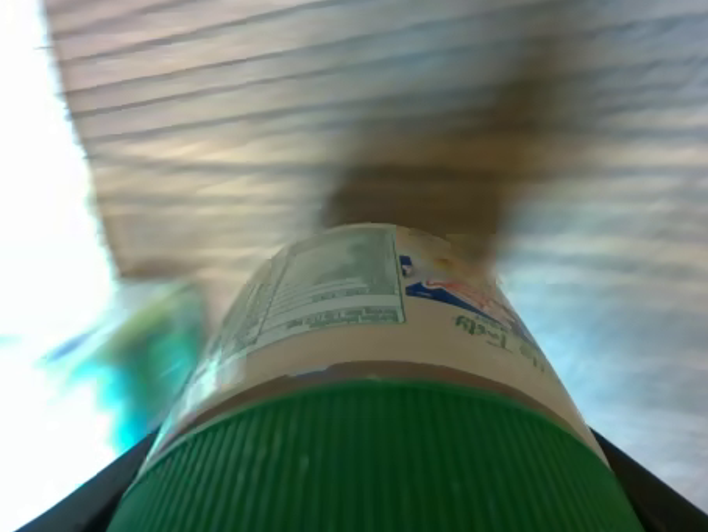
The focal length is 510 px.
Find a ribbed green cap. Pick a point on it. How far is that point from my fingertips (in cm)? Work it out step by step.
Where the fingertips would meet: pixel (390, 449), depth ≈ 9.5 cm
Ribbed green cap: pixel (362, 462), depth ≈ 5.6 cm
Ahead = object depth - fingertip depth = 5.6 - 9.5 = -3.9 cm
Right of the fingertips ≈ -0.3 cm
Down from the fingertips ≈ -1.3 cm
Straight-line distance = √(ahead² + right² + down²) = √((-3.9)² + (-0.3)² + (-1.3)²) = 4.1 cm
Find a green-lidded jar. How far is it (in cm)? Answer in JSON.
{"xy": [373, 426], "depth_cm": 6.0}
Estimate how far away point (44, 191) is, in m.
0.156
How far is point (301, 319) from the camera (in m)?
0.083
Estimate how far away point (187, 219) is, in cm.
15.9
